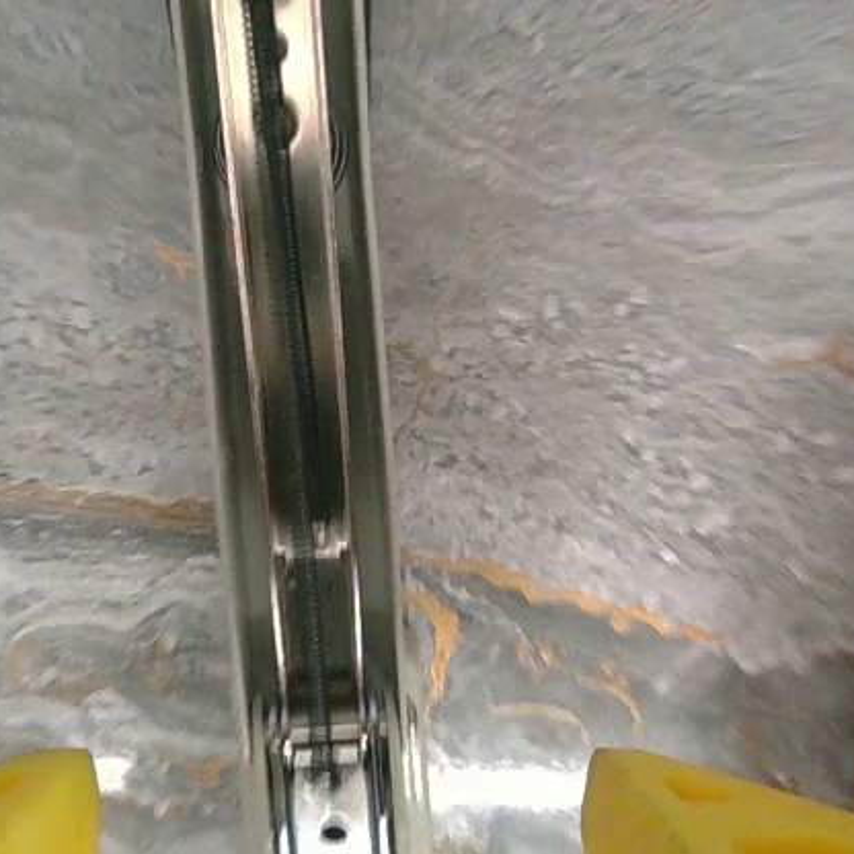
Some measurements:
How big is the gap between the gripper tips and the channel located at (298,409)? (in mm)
47 millimeters.
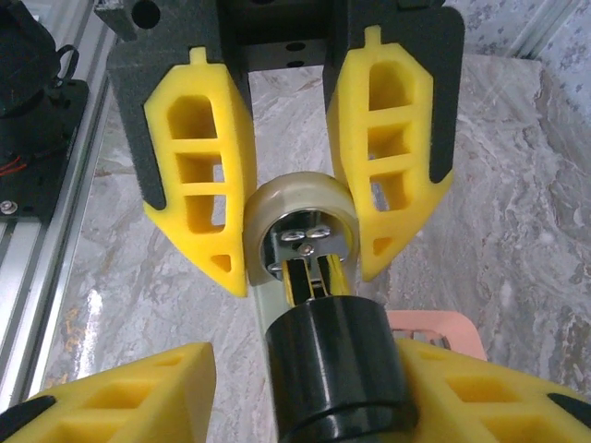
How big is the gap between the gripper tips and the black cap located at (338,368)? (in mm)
29 millimeters.
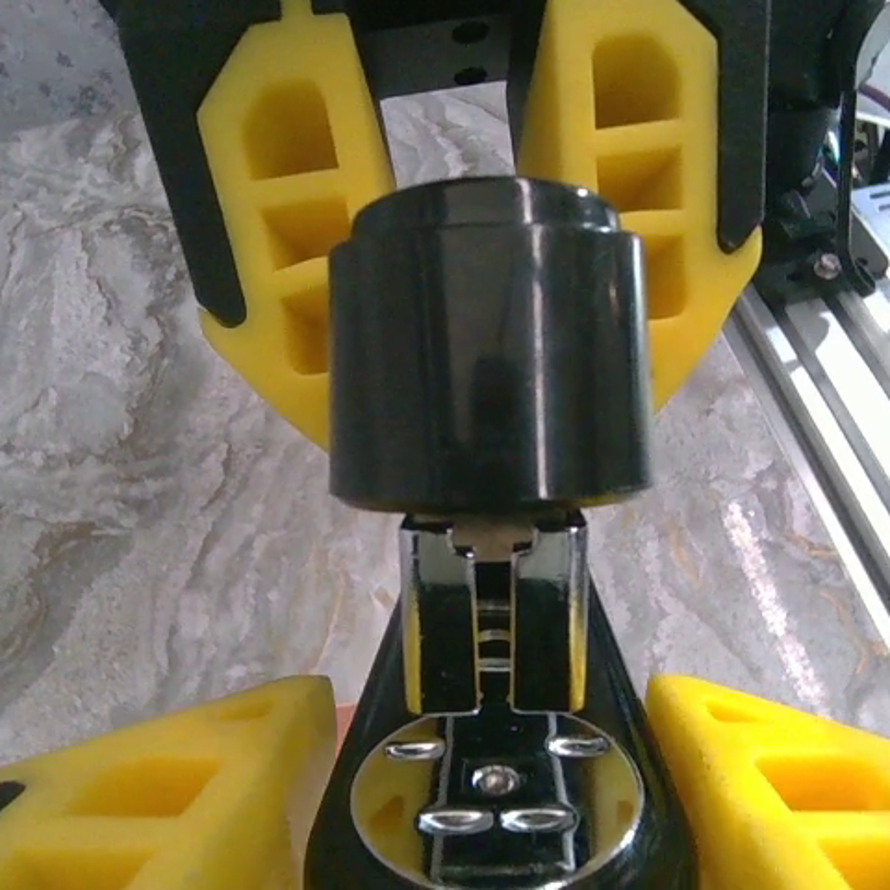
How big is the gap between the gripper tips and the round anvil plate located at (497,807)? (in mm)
25 millimeters.
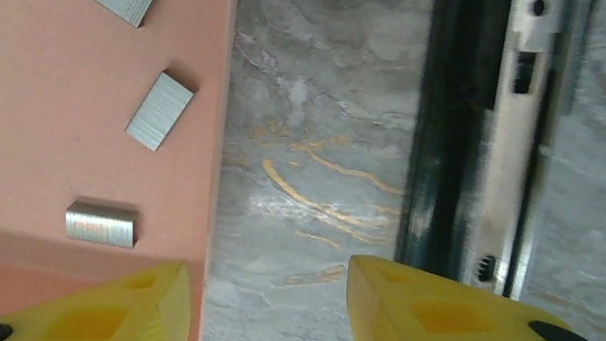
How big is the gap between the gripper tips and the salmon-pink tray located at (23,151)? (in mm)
112 millimeters.
